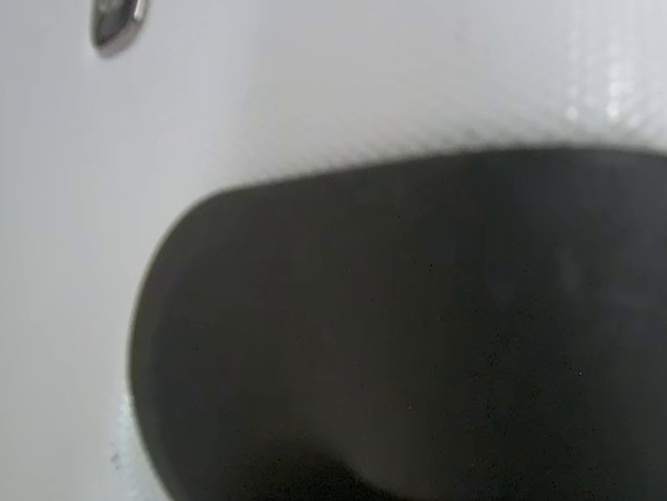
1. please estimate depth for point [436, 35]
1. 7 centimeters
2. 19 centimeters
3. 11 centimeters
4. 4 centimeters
1.
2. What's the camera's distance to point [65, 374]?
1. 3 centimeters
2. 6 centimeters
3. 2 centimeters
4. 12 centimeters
4.
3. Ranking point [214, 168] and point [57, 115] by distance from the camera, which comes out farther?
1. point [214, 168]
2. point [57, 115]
2.
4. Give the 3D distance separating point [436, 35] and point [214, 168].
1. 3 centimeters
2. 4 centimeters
2.
